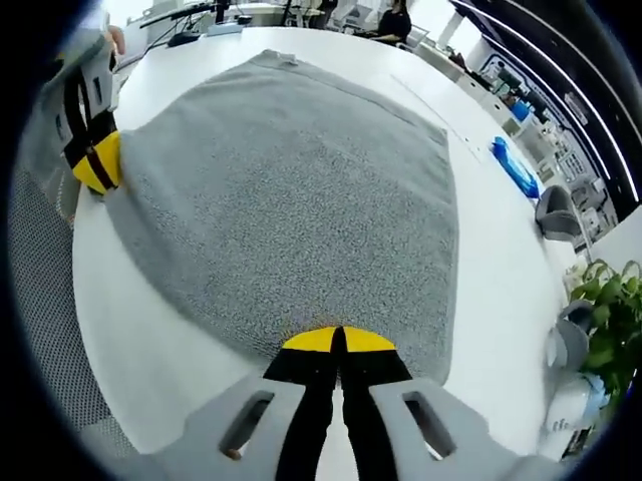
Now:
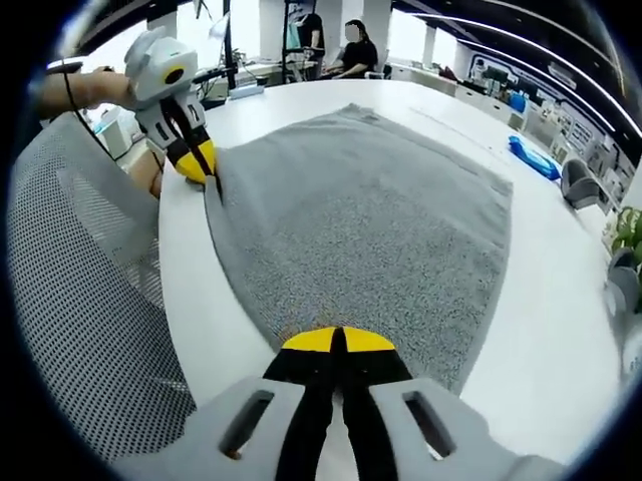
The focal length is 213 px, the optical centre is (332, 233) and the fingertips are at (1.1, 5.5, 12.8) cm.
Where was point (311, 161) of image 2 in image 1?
[232, 130]
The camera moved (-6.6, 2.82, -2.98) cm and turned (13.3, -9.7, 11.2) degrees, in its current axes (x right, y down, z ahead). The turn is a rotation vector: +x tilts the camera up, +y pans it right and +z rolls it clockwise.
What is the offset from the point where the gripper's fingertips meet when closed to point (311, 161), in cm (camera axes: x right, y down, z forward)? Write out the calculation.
Same point in image 1: (232, 130)
Lens distortion: too large to triangulate
Estimated depth ≈ 24.3 cm
Right of the camera ≈ -2.5 cm
Down from the camera ≈ -8.6 cm
From the fingertips = (right, down, depth) - fingertips = (-2.5, -8.6, 24.3) - (1.1, 5.5, 12.8) = (-3.6, -14.1, 11.5) cm
Between the fingers? no
